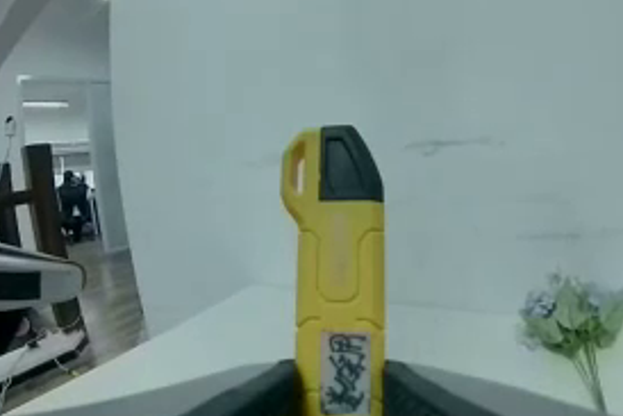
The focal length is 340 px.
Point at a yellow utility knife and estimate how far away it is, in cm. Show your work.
Position in the image: (330, 185)
Edge pixels: (296, 364), (383, 364)
Size in the image = 383 − 296 = 87 px
Real size ≈ 2.8 cm
Distance from the camera = focal length × real size / size in the image = 340 × 2.8 / 87 = 10.9 cm
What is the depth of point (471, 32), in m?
0.495
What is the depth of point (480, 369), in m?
0.403
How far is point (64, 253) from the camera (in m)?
1.793
